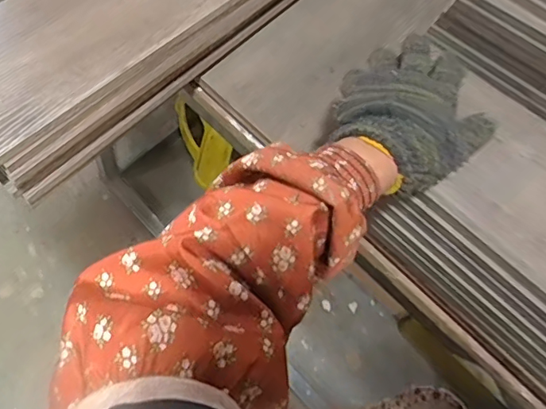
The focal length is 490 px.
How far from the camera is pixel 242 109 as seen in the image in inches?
19.89

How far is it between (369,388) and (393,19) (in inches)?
37.42

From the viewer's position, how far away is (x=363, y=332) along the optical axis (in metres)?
1.36

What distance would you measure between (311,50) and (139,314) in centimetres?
40.9

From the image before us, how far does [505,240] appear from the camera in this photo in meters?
0.41

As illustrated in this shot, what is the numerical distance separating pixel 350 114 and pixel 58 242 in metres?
1.07

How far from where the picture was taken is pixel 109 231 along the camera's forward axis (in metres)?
1.28

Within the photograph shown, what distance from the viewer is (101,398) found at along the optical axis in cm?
20.7

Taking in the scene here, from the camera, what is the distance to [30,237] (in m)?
1.23

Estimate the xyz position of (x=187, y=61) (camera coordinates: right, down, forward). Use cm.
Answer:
(-8.5, -14.0, 46.0)

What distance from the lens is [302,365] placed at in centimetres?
129.6

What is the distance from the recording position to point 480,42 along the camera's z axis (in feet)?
1.71

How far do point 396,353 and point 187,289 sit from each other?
3.849 feet

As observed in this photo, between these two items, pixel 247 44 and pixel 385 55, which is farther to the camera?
pixel 247 44

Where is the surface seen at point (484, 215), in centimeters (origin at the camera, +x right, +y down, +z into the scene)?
(15.7, 0.4, 41.5)

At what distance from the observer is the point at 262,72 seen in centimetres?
52.8

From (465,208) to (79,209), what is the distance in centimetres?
108.8

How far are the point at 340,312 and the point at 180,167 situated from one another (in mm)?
561

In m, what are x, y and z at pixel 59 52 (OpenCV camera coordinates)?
(-0.186, -0.131, 0.391)
